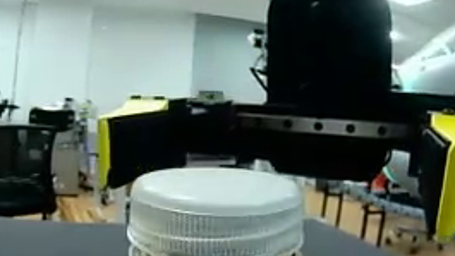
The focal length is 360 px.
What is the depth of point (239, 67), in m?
4.16
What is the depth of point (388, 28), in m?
0.18
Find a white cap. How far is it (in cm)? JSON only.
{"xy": [217, 232], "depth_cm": 6.8}
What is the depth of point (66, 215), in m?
2.68
